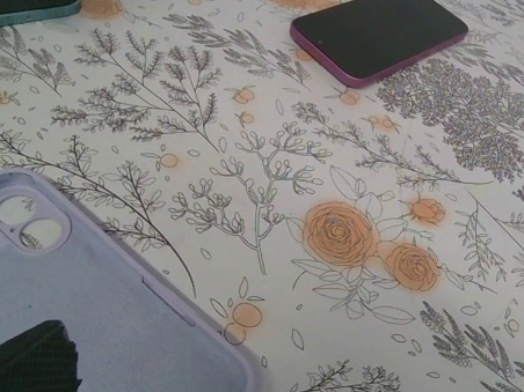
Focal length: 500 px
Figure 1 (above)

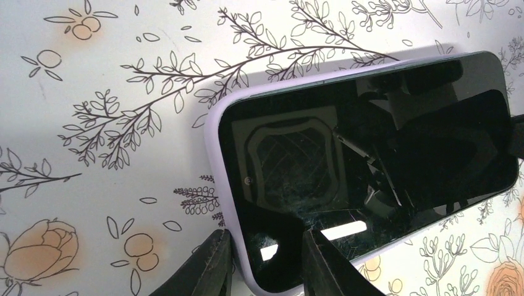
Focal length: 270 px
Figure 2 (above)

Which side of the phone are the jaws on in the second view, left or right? Left.
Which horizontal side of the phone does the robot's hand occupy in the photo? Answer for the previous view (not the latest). Left.
